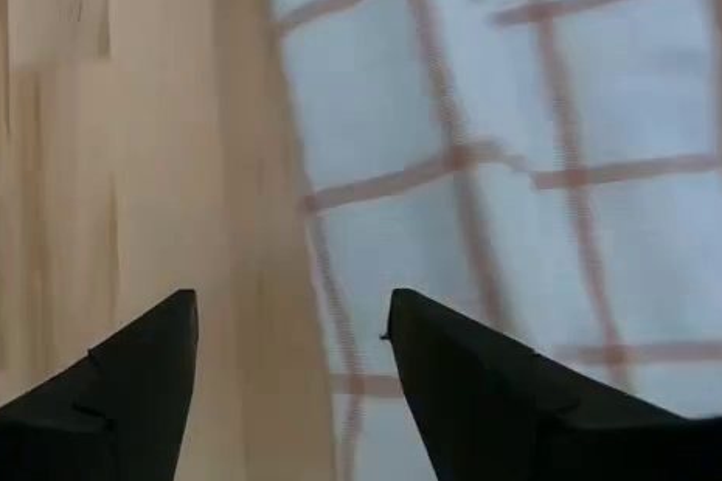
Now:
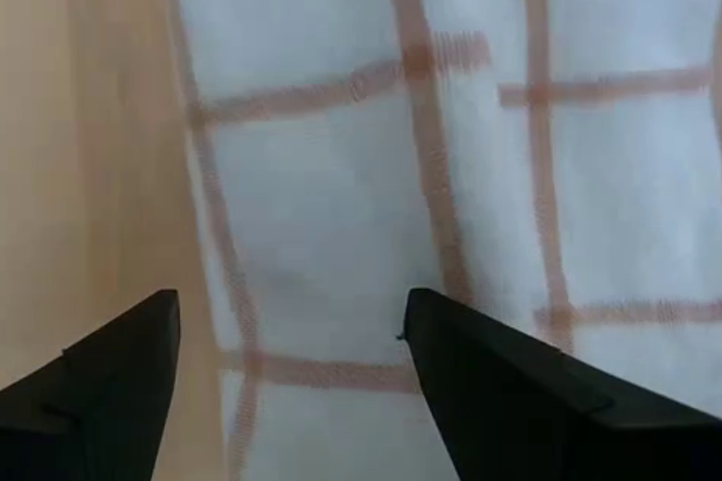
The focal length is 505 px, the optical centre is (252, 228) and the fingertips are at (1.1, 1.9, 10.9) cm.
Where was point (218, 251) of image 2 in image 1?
[328, 301]
